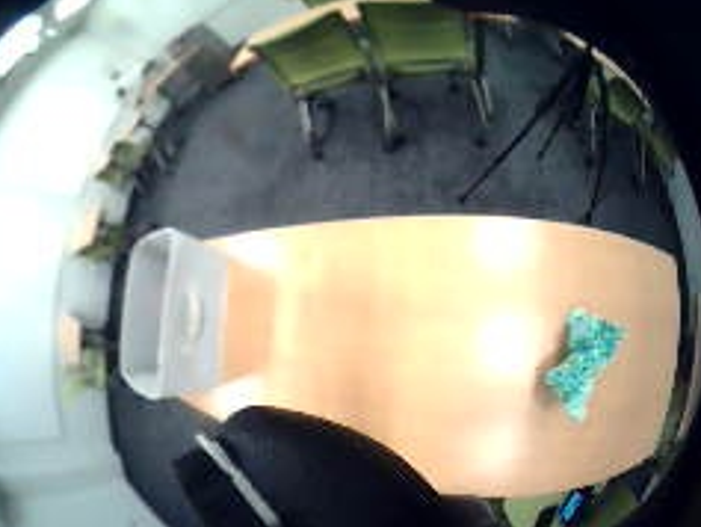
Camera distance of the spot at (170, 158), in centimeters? 193.9 centimeters
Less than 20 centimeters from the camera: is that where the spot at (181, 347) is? Nope
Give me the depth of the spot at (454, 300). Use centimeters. 35.4 centimeters
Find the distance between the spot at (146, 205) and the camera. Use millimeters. 1817 millimeters
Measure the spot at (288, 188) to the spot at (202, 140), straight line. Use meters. 1.407 meters
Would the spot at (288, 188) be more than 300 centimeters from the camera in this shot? Nope
